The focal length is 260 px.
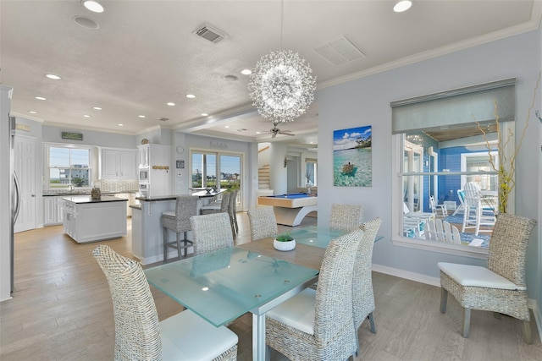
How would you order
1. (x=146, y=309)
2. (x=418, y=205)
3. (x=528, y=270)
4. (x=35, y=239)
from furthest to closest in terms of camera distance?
1. (x=35, y=239)
2. (x=418, y=205)
3. (x=528, y=270)
4. (x=146, y=309)

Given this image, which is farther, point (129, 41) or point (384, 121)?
point (384, 121)

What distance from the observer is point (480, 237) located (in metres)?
3.08

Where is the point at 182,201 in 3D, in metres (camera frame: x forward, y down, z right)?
(3.82, 0.32, -1.32)

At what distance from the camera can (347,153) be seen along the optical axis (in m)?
3.94

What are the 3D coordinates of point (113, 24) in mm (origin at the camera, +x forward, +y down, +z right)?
(2592, -1577, -1590)

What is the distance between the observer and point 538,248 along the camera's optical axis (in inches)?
96.7

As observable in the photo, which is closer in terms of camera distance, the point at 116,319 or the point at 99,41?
the point at 116,319

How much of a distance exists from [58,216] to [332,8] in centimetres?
858

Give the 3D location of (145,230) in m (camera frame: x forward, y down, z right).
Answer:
(3.99, 0.78, -1.96)

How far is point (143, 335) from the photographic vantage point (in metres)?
1.16

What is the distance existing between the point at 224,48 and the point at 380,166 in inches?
101

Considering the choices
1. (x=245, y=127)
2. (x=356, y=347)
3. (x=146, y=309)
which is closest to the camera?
(x=146, y=309)

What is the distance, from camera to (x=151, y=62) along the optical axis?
3.44 metres

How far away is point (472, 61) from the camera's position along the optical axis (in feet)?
9.59

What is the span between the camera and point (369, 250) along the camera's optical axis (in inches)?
80.8

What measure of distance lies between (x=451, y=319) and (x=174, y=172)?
7379 millimetres

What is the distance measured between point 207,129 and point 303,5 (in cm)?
669

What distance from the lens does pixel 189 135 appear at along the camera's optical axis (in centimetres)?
848

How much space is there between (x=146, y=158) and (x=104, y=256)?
715 cm

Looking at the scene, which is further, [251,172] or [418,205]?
[251,172]

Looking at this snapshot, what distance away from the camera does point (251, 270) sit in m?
1.76

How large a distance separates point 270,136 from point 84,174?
6240mm
